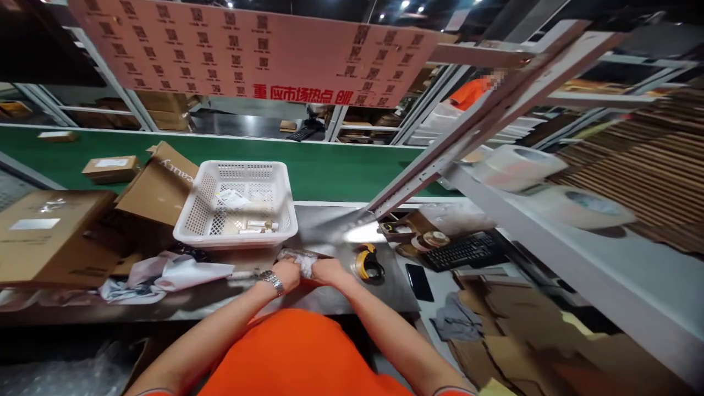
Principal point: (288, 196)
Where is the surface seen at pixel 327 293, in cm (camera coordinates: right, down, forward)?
(13.8, 45.5, 61.4)

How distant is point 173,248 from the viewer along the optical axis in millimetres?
508

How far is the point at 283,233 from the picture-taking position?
496 mm

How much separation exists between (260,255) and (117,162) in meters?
1.058

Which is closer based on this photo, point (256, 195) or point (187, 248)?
point (187, 248)

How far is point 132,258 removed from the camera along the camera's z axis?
0.518 metres

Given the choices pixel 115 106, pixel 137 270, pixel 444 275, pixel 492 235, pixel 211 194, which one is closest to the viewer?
pixel 137 270

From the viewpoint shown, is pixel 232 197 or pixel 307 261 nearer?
pixel 307 261

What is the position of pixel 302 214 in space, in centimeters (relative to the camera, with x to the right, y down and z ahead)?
(6.8, 11.8, 85.8)

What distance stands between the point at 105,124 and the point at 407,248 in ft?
8.189

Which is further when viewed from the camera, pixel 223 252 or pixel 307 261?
pixel 223 252

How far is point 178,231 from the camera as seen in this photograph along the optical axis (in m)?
0.432

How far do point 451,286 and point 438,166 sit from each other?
700 mm

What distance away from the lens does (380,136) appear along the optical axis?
5.345 feet

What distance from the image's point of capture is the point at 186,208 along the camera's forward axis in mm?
496

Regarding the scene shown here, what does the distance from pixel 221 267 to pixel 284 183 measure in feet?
1.311

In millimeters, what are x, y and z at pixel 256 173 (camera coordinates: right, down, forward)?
(-133, -124, 715)

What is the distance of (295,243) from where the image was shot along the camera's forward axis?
0.755 metres

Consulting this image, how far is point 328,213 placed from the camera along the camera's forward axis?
35.05 inches

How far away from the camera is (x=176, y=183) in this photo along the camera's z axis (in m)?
0.511

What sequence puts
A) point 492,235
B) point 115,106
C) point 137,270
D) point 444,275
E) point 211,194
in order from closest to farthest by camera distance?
1. point 137,270
2. point 211,194
3. point 444,275
4. point 492,235
5. point 115,106

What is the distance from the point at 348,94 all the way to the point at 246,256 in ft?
3.037

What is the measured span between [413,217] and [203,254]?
0.966 metres
